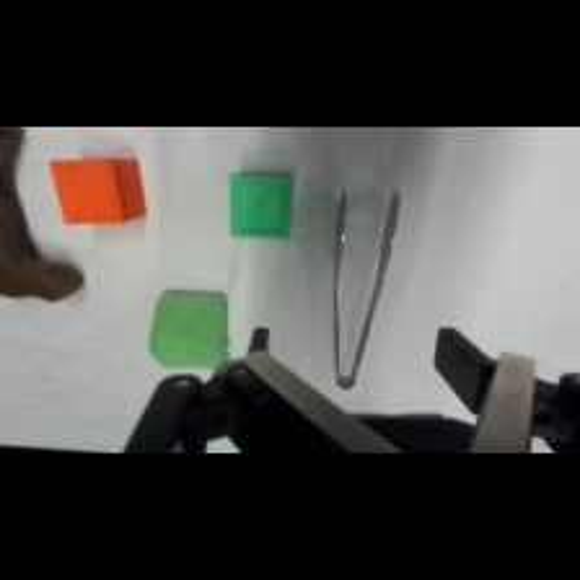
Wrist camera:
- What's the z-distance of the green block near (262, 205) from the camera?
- In camera coordinates, the green block near (262, 205) has a depth of 28.2 centimeters.
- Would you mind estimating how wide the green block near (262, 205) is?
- The estimated width of the green block near (262, 205) is 5.4 centimeters.
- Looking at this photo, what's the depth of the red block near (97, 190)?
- The estimated depth of the red block near (97, 190) from the camera is 28.0 centimeters.
